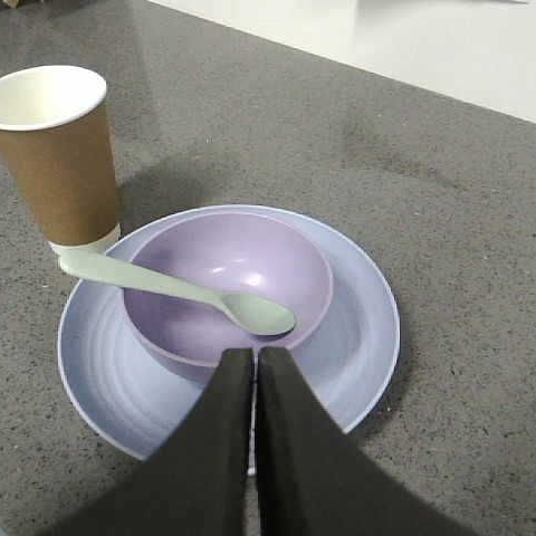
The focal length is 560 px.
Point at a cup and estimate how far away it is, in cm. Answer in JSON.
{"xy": [42, 114], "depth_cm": 43.1}
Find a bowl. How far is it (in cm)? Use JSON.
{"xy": [227, 250], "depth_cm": 41.7}
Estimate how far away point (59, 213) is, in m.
0.425
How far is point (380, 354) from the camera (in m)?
0.362
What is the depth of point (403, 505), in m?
0.065
